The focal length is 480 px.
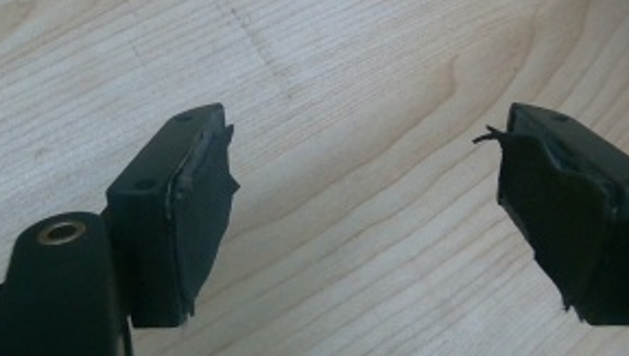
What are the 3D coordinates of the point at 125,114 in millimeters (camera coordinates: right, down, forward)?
(-64, -22, 163)

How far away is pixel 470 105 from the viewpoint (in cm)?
18.9

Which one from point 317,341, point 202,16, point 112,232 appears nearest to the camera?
point 112,232

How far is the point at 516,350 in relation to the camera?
0.168 meters

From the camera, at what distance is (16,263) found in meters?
0.067

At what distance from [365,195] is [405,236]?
0.067 ft

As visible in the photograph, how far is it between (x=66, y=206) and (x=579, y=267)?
0.143 metres

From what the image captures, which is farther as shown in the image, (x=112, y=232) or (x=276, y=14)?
(x=276, y=14)

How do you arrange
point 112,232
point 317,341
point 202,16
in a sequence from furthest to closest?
point 202,16
point 317,341
point 112,232

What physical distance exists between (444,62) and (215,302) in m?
0.128

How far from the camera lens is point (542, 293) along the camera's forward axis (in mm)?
175

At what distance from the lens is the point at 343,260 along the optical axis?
164mm

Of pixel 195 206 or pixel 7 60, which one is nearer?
pixel 195 206

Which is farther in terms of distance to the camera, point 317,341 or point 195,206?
point 317,341

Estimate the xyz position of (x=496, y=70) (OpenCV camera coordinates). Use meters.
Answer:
(0.078, -0.046, 0.196)

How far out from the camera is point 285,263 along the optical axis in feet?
0.526

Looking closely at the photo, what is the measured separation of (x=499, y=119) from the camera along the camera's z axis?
190 millimetres

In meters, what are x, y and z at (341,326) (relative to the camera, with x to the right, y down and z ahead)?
(0.009, 0.048, 0.159)

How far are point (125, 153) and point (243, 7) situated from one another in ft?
0.234

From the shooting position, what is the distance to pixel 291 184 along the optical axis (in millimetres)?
167

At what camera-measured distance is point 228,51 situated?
0.176m

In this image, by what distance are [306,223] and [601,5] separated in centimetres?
18.1
